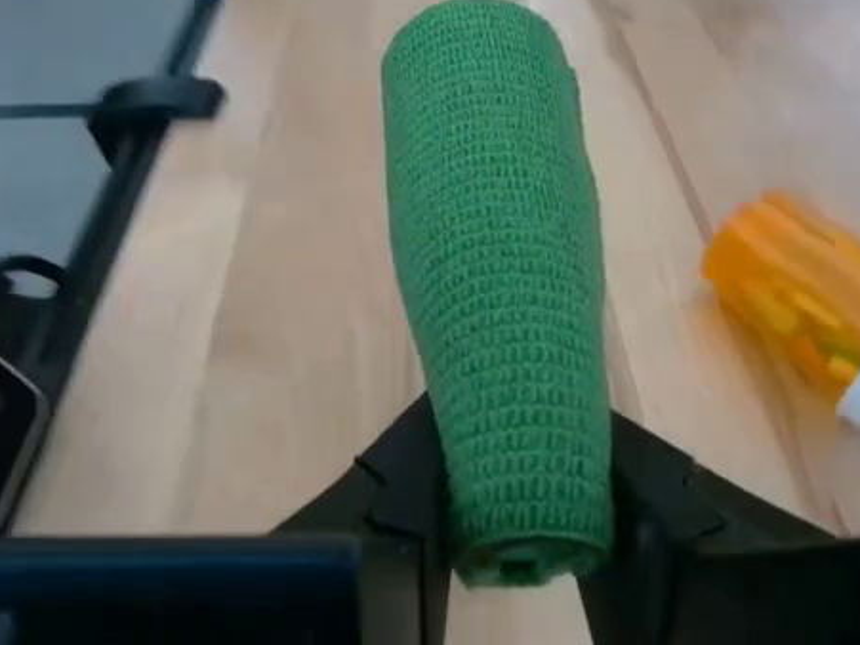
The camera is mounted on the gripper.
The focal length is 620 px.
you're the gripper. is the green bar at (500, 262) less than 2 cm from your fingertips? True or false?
false
